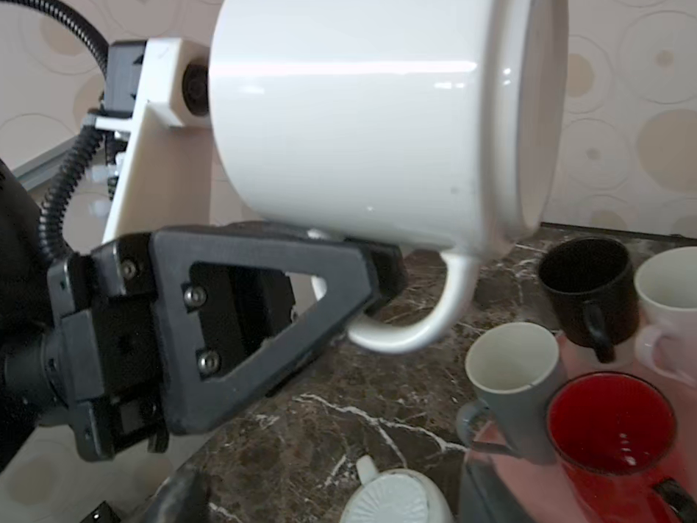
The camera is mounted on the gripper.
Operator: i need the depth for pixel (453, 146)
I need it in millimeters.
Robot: It's about 107 millimeters away.
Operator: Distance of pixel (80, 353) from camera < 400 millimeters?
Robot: yes
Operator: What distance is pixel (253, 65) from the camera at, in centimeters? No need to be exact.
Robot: 13 centimeters from the camera.
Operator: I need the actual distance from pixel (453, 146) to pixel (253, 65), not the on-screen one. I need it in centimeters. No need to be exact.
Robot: Around 6 centimeters, point to point.
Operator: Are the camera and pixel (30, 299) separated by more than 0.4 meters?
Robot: no
